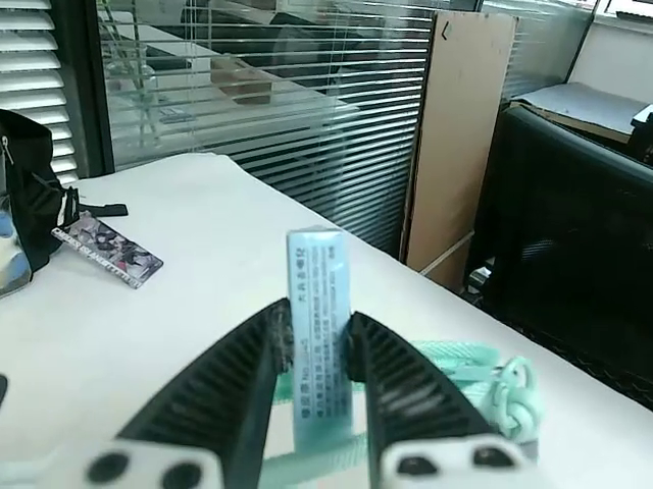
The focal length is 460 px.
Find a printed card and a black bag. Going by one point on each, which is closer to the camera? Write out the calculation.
Printed card: at (108, 251), depth ≈ 47.0 cm
Black bag: at (26, 203), depth ≈ 41.2 cm
Depths: 41.2 < 47.0
Closer: black bag
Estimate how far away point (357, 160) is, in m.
1.061
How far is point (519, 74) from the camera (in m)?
1.358
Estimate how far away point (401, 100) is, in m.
1.077
